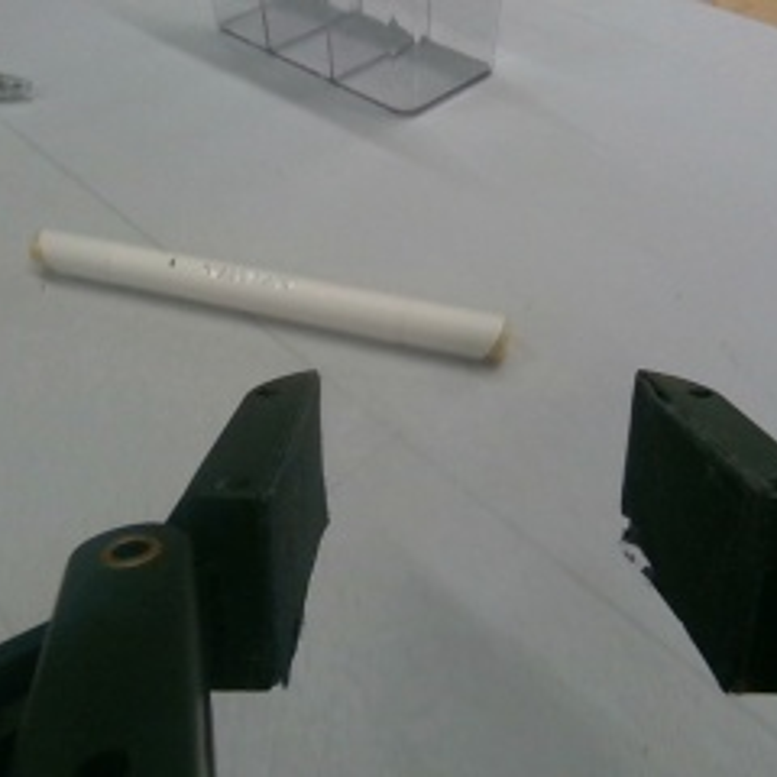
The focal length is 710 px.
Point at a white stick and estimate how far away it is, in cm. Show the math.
Position in the image: (273, 292)
Endpoints: (29, 251), (506, 342)
Span in the image = √((506 − 29)² + (342 − 251)²) = 486 px
Physical span ≈ 14.5 cm
Depth = focal length × physical span / span in the image = 710 × 14.5 / 486 = 21.2 cm
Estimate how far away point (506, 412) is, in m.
0.184
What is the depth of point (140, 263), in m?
0.204
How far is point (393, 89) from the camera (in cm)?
27.5
